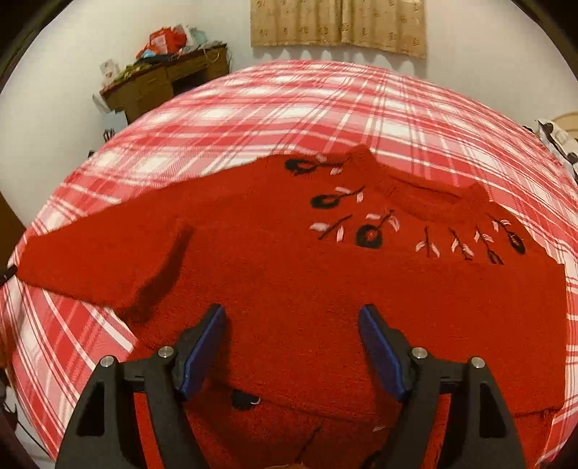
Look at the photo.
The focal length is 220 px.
point [379, 244] distance from lens ... 15 centimetres
depth reading for the small red knitted sweater at pixel [289, 274] ... 14 centimetres
lens-to-point [154, 135] distance ... 32 centimetres
